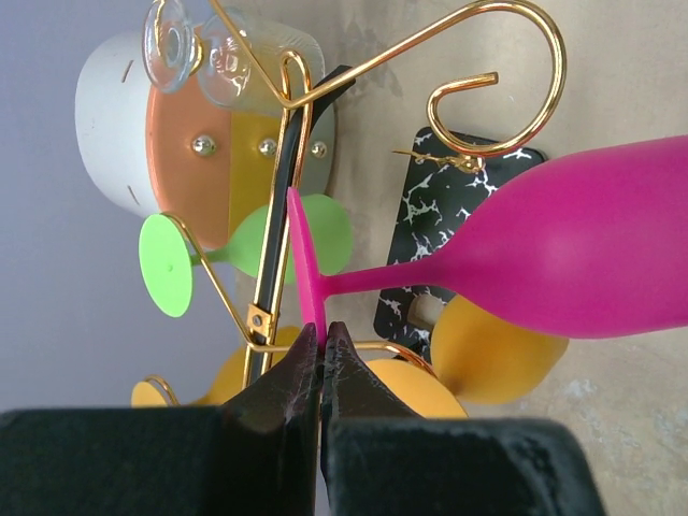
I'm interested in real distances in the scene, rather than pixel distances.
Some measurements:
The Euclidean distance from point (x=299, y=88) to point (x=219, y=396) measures 29.1 cm.
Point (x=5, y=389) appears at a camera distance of 51.9 cm.
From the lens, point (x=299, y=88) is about 21.5 cm away.
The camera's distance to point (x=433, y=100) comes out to 17.0 cm.
